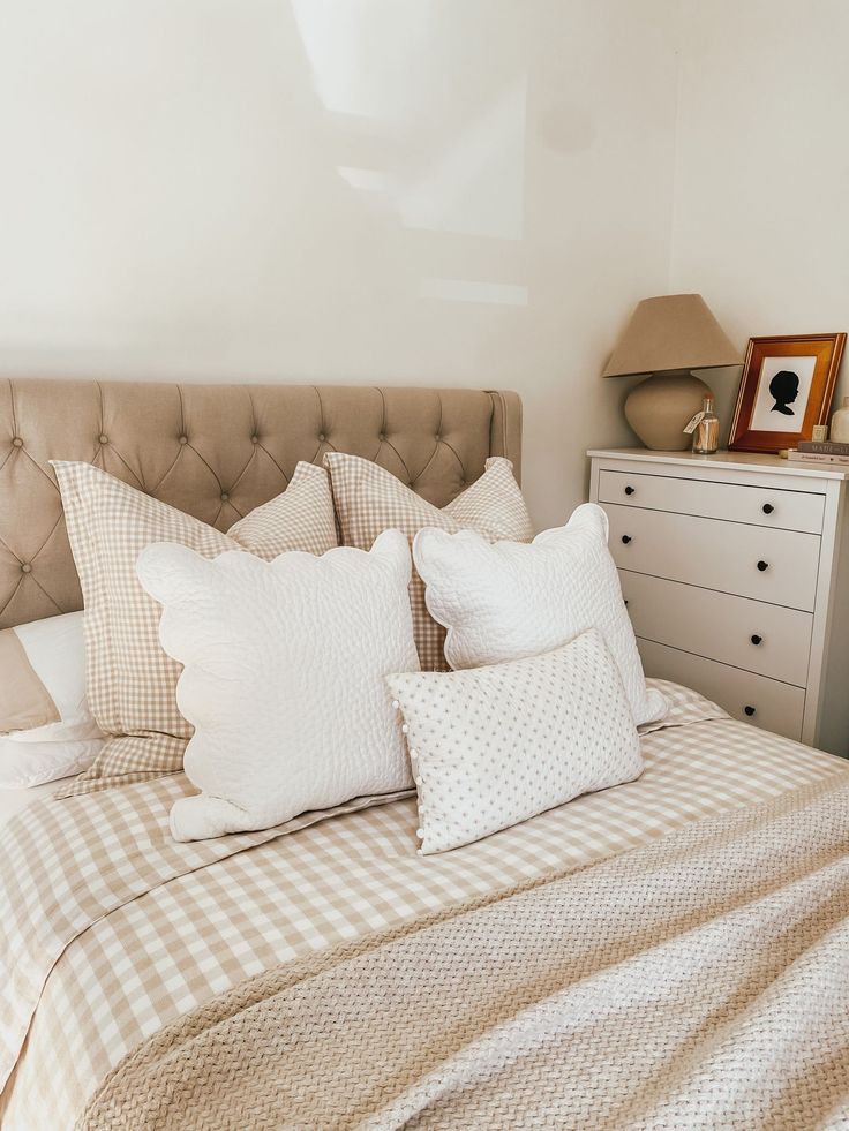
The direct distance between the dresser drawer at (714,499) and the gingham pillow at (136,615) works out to five feet.
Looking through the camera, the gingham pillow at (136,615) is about seven feet away.
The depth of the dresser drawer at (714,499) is ten feet.
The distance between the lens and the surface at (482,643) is seven feet.
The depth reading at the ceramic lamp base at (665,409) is eleven feet.
